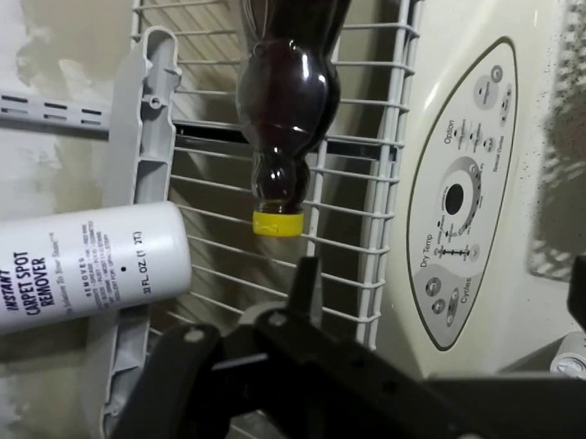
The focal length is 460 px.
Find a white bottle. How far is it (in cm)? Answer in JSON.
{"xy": [54, 268], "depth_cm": 31.7}
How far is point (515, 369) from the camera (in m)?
0.570
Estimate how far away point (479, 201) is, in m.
0.526
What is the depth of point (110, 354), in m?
0.429
